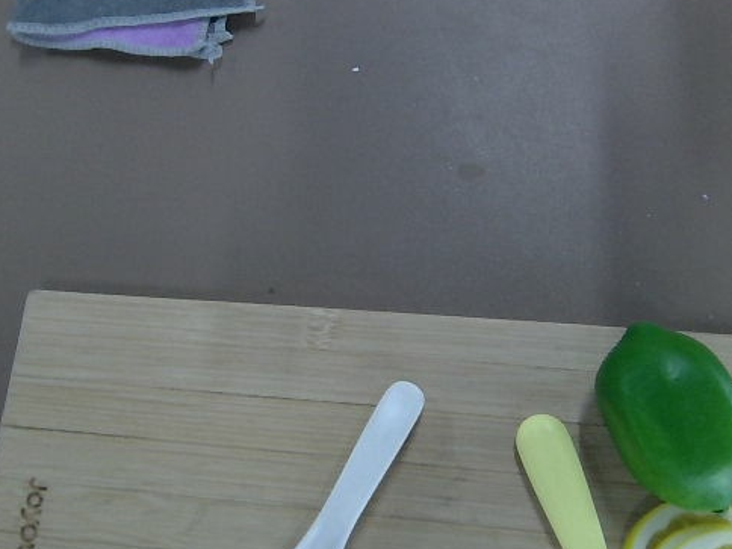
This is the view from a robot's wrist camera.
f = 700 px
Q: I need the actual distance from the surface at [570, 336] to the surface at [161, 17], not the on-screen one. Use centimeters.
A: roughly 26.5 centimeters
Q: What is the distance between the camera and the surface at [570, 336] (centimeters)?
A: roughly 30.5 centimeters
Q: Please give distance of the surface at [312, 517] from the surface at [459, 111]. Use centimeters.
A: roughly 20.5 centimeters
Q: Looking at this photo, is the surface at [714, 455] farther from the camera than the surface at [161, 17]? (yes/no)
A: no
